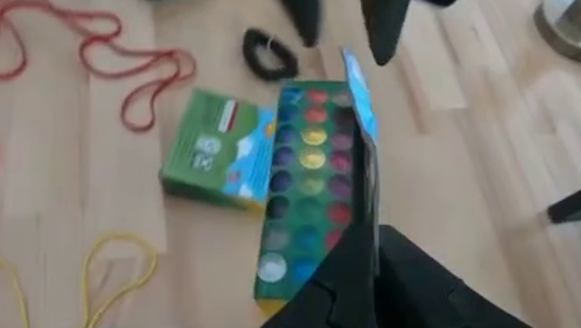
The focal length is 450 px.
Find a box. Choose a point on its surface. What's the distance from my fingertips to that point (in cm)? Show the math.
Where the fingertips would meet: at (378, 241), depth ≈ 10.9 cm
Box: at (216, 169), depth ≈ 29.4 cm
Ahead = object depth − fingertip depth = 29.4 − 10.9 = 18.5 cm
Right of the fingertips ≈ -8.7 cm
Down from the fingertips ≈ -1.5 cm
Straight-line distance = √(ahead² + right² + down²) = √(18.5² + (-8.7)² + (-1.5)²) = 20.5 cm
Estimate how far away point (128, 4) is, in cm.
36.9
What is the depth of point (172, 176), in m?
0.28
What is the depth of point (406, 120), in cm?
39.6
